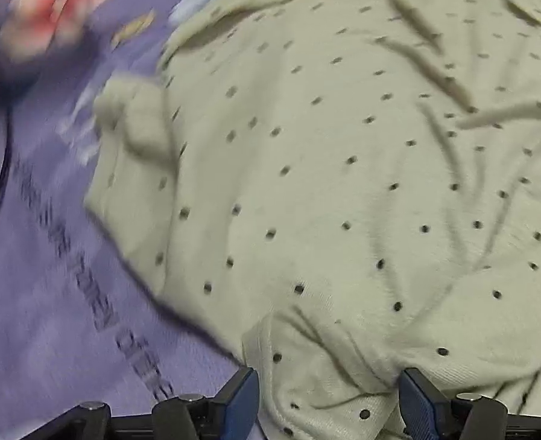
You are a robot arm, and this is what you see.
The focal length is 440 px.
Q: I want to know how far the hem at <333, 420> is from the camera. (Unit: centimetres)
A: In this image, the depth of the hem at <333, 420> is roughly 17.3 centimetres.
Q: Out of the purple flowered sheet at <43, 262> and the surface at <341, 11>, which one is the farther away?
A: As for the purple flowered sheet at <43, 262> and the surface at <341, 11>, the farther away is the surface at <341, 11>.
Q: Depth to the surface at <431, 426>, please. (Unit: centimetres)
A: The estimated depth of the surface at <431, 426> from the camera is 9.3 centimetres.
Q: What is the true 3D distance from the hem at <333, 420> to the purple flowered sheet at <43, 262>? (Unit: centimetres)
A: Measured in 3D, the distance from the hem at <333, 420> to the purple flowered sheet at <43, 262> is 17.5 centimetres.
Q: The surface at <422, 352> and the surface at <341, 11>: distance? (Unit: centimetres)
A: The surface at <422, 352> and the surface at <341, 11> are 25.3 centimetres apart.
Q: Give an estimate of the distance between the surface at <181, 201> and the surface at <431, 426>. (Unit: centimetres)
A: The direct distance between the surface at <181, 201> and the surface at <431, 426> works out to 17.6 centimetres.
